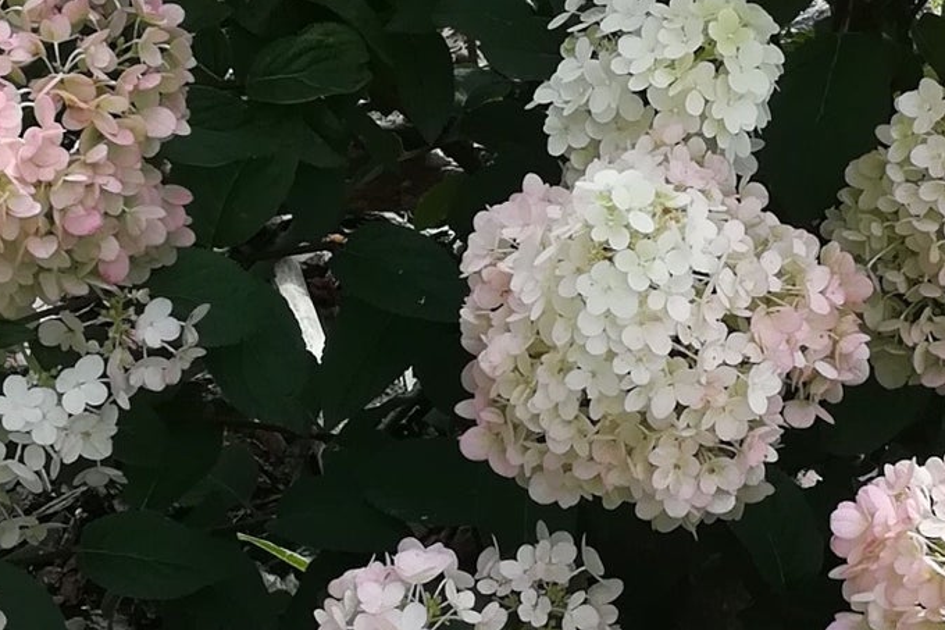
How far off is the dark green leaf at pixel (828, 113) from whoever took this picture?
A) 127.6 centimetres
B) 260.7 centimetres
A) 127.6 centimetres

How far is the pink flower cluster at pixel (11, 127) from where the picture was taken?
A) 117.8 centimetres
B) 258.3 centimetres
A) 117.8 centimetres

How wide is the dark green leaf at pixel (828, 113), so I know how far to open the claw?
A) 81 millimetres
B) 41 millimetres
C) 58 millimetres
B) 41 millimetres

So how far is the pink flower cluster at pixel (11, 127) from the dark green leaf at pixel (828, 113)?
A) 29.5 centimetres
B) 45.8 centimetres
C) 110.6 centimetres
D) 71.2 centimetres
A) 29.5 centimetres

